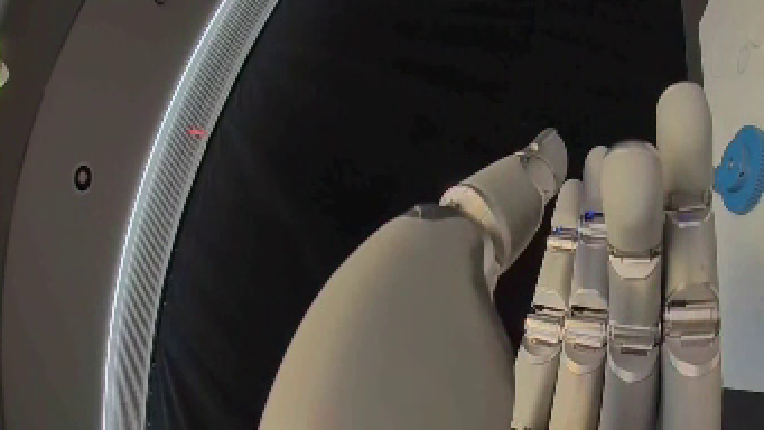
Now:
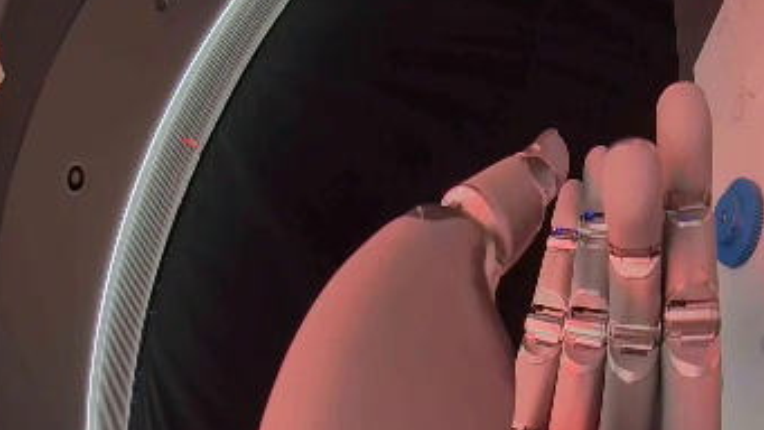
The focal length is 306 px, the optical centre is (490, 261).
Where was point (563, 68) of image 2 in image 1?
[567, 34]
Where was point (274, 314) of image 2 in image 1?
[286, 293]
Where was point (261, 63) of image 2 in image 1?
[263, 49]
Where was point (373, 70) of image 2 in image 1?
[376, 46]
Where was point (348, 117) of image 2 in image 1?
[353, 94]
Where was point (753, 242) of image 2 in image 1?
[761, 186]
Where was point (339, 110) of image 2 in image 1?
[344, 88]
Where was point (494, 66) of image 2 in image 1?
[498, 34]
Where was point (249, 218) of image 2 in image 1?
[258, 201]
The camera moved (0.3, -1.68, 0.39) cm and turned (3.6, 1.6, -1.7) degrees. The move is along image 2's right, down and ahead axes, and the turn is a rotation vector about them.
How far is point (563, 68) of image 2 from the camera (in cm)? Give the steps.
Match in image 1: (567, 34)
Lens distortion: too large to triangulate
Depth ≈ 69.3 cm
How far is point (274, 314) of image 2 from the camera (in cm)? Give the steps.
Match in image 1: (286, 293)
Lens distortion: too large to triangulate
Depth ≈ 70.0 cm
